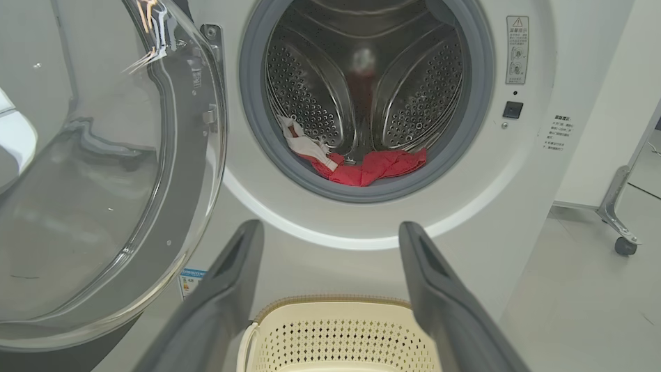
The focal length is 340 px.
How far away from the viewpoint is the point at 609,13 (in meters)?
0.37

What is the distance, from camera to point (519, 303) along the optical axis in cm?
78.0

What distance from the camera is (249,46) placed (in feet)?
1.46

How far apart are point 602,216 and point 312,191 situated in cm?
112.7

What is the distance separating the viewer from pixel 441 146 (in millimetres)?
479

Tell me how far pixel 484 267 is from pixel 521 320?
0.32 metres

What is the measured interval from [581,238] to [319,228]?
100.4cm

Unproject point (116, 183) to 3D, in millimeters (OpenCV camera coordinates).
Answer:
(-199, -2, 319)

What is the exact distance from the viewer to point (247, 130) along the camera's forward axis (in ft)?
1.63

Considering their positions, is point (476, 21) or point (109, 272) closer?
point (109, 272)

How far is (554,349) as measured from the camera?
0.67 metres

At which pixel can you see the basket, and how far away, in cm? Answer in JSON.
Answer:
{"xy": [308, 341], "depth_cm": 57.5}

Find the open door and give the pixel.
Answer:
(31,159)

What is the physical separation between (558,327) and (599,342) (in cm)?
8.3

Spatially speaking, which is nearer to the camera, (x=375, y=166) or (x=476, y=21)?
(x=476, y=21)

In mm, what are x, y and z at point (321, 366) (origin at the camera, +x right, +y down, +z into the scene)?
(-15, 318, 586)

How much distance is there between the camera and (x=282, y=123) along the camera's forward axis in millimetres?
550

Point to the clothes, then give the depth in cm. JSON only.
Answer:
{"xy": [371, 166], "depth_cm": 54.6}

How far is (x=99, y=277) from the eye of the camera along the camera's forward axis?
0.30 metres

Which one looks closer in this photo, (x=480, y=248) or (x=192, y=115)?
(x=192, y=115)
